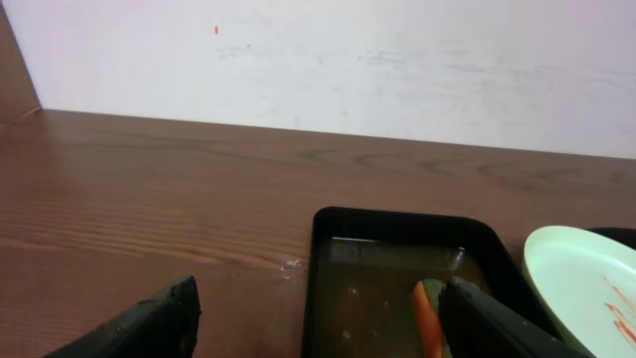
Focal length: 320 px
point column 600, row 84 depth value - 21.8 inches
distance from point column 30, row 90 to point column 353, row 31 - 23.3 inches
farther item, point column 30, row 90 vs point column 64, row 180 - point column 30, row 90
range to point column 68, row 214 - 14.3 inches
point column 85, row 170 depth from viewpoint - 17.4 inches
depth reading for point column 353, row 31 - 20.3 inches
